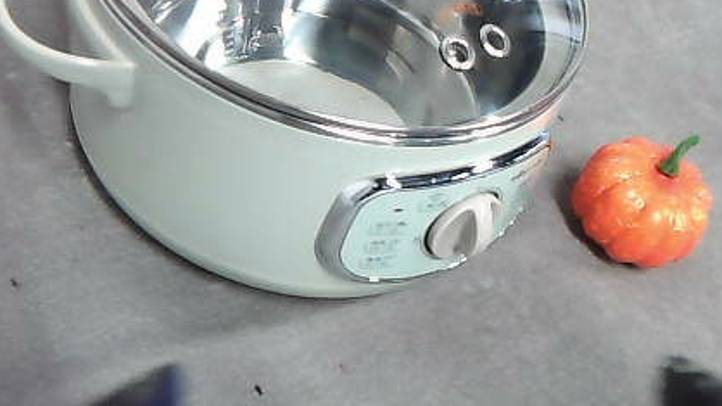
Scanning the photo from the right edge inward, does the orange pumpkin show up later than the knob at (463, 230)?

no

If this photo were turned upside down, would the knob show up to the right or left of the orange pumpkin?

right

